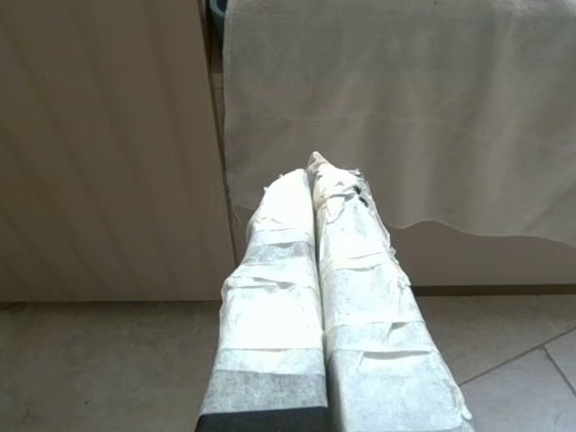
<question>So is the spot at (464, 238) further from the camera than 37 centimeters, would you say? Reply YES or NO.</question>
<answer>YES</answer>
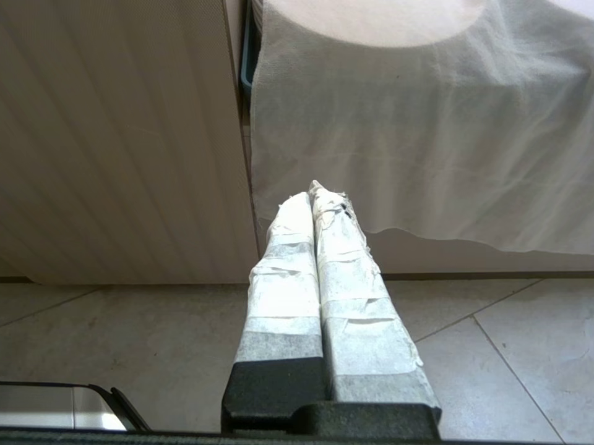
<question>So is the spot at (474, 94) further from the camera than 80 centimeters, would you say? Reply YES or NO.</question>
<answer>NO</answer>
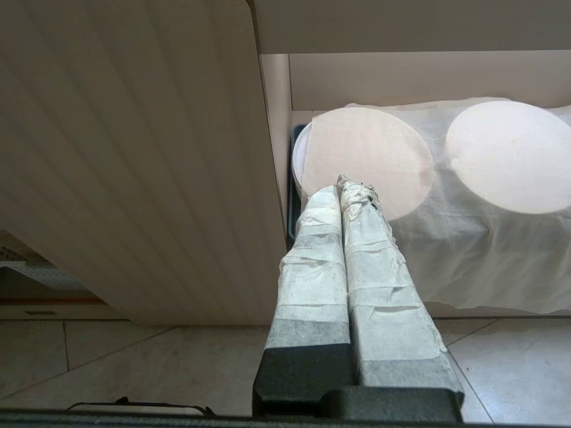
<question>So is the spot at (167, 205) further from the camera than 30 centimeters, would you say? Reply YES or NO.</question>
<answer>YES</answer>
